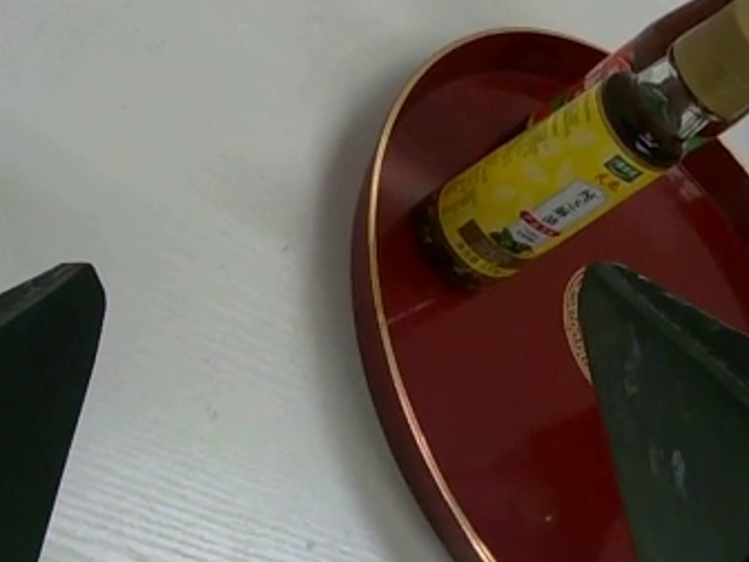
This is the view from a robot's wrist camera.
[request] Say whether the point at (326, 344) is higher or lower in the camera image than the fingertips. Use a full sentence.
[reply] In the camera image, the point at (326, 344) appears lower than the fingertips.
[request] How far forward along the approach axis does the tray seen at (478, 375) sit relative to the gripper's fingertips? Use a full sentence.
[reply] The tray seen at (478, 375) lies ahead of the gripper tips, along the gripper axis, by 7.4 cm.
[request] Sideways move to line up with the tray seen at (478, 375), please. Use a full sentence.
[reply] To line the gripper up with the tray seen at (478, 375), it needs to move 4.8 cm right.
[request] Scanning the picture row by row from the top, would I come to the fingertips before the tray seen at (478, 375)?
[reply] Yes.
